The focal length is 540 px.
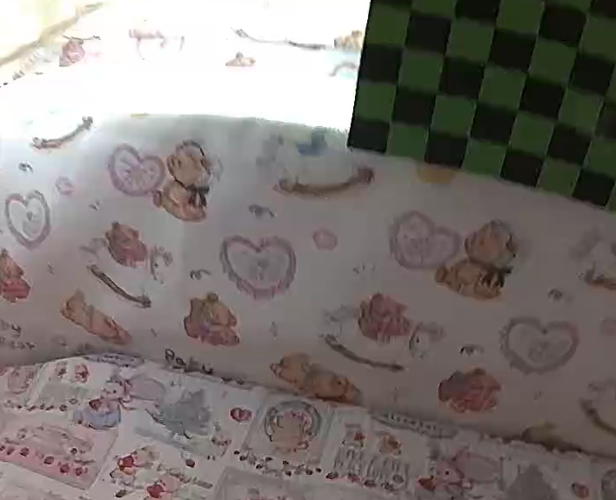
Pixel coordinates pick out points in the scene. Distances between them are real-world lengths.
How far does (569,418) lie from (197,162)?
0.705 feet

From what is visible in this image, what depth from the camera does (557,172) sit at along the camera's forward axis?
167 mm

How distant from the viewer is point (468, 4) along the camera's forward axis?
0.491 feet

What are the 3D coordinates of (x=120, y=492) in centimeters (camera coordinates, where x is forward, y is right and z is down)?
(20.6, -8.6, 9.9)

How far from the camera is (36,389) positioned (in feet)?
0.895

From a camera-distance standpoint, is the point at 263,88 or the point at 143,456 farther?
the point at 263,88

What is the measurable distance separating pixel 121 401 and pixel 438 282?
0.168 meters

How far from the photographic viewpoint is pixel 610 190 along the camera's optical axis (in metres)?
0.163

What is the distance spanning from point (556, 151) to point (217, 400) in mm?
195

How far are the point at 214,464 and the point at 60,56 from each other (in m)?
0.297

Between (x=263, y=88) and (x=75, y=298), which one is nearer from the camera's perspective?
(x=263, y=88)

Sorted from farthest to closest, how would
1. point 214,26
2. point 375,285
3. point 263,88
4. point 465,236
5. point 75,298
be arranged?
point 214,26, point 75,298, point 263,88, point 375,285, point 465,236

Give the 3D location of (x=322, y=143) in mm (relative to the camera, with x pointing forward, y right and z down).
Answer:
(210, 5, -42)

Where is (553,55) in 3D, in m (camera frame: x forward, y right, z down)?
(0.149, 0.072, -0.066)

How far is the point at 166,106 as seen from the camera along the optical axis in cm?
22.6

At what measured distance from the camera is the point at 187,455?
22.7cm

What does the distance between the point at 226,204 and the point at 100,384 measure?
0.403 feet

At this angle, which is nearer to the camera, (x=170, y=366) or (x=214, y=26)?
(x=170, y=366)

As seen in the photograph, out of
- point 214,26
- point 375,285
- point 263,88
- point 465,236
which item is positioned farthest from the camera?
point 214,26

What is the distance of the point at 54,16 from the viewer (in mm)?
154

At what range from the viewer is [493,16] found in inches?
5.87

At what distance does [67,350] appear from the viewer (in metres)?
0.297

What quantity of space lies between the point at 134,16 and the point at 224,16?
63mm
